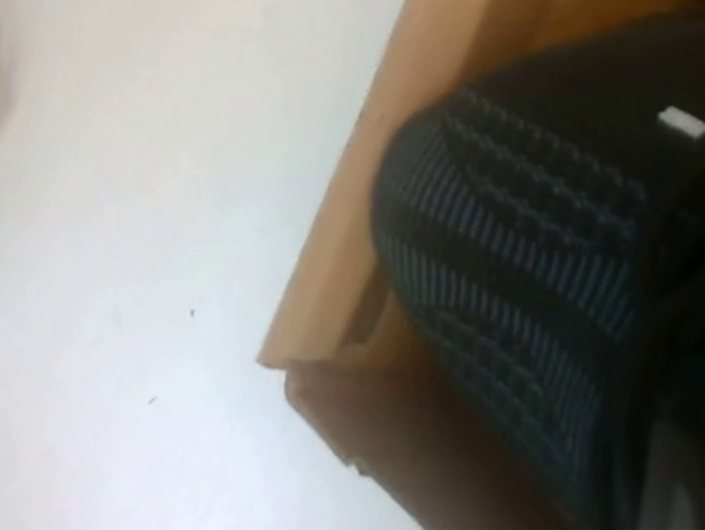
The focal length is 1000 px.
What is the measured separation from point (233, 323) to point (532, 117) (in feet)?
1.001

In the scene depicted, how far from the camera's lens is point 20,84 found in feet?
2.134

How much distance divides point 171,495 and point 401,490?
0.288 metres

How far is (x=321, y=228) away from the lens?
234 mm

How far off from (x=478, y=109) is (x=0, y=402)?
496 millimetres

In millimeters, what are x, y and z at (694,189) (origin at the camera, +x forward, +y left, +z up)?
(131, -44, 10)

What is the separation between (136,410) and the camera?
1.634 feet

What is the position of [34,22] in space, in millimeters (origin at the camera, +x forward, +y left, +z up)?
(651, 204, 155)

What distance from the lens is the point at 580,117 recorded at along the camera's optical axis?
0.158 metres

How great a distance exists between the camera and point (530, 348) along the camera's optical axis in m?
0.149

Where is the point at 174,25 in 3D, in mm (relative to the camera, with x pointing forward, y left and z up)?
(531, 93, 125)

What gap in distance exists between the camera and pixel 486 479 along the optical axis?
0.712ft

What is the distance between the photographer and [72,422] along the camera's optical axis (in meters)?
0.539

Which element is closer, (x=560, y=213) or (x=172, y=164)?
(x=560, y=213)

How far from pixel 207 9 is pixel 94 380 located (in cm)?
20.1

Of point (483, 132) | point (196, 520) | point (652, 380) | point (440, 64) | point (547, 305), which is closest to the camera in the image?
point (652, 380)

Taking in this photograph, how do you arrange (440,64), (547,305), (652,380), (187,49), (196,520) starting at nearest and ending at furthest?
(652,380)
(547,305)
(440,64)
(196,520)
(187,49)

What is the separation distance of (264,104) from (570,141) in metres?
0.324

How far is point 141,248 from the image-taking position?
51.9 centimetres

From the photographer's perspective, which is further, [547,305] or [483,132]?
[483,132]

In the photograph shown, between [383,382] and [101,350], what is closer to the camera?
[383,382]

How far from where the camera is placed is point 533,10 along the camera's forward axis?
22.7 centimetres

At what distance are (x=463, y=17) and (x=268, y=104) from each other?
25.4 cm
